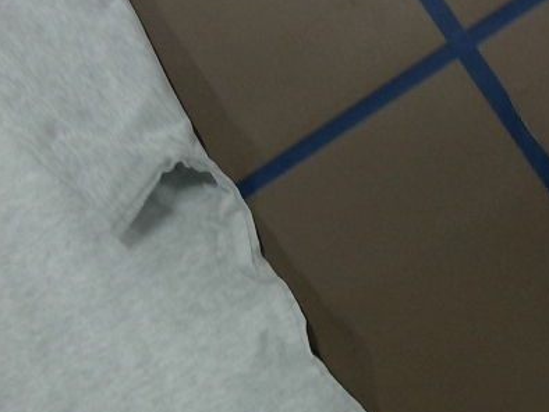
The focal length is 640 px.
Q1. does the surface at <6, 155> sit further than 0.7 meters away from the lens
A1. nope

